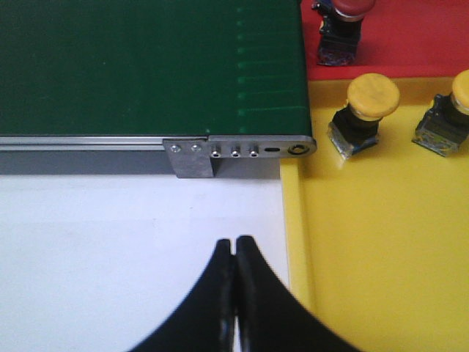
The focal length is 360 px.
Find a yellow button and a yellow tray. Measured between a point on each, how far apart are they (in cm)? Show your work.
Yellow button: at (374, 94), depth ≈ 26.5 cm
Yellow tray: at (377, 219), depth ≈ 30.3 cm
Difference in the image plane ≈ 9.8 cm
Depth difference = 30.3 - 26.5 = 3.8 cm
Total distance = √(difference in the image plane² + depth difference²) = √(9.8² + 3.8²) = 10.5 cm
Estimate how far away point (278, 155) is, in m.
0.279
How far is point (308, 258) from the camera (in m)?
0.276
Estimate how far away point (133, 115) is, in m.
0.276
